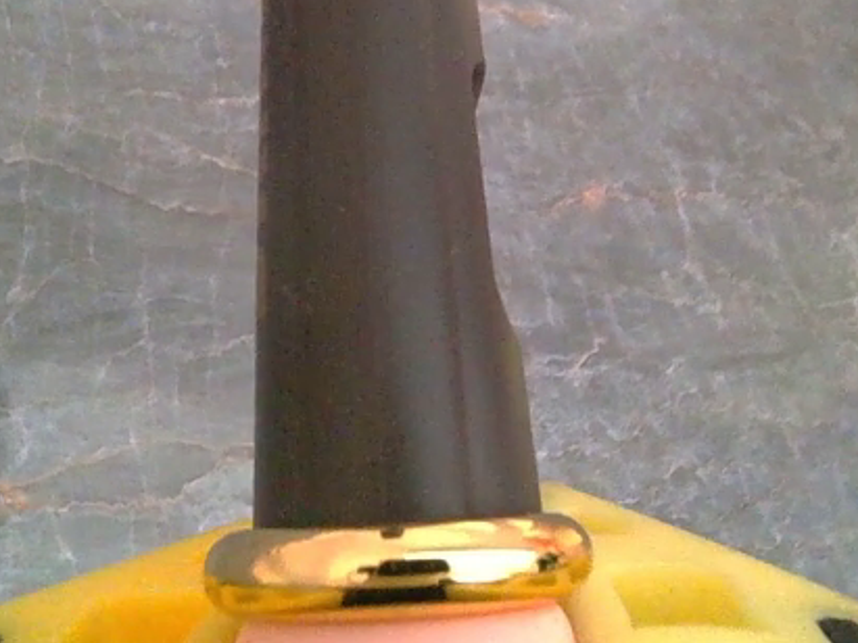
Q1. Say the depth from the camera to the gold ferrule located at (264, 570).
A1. I'd estimate 5.7 centimeters.

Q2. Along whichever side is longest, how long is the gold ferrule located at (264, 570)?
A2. I'd say 2.8 centimeters.

